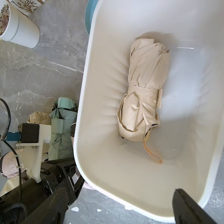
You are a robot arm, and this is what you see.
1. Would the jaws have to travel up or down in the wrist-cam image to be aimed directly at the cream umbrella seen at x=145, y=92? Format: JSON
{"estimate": "up"}
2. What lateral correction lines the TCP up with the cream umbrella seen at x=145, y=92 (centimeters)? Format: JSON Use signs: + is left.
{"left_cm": -4.8}
